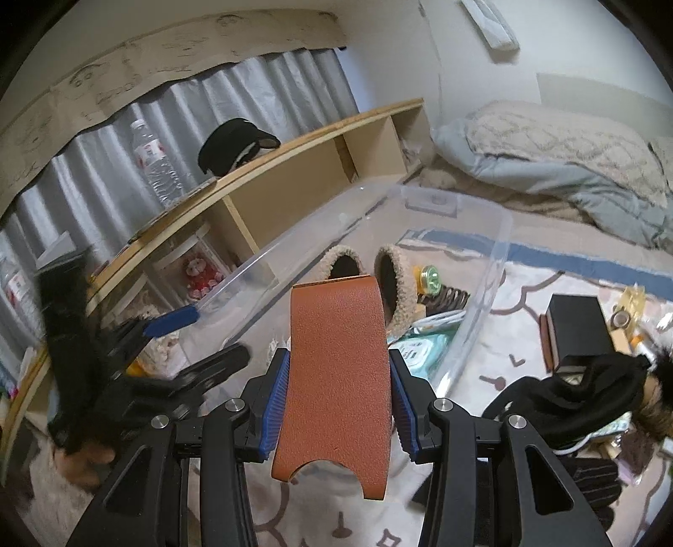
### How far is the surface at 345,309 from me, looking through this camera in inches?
4.6

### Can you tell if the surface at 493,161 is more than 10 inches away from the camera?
Yes

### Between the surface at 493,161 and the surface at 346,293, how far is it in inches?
28.4

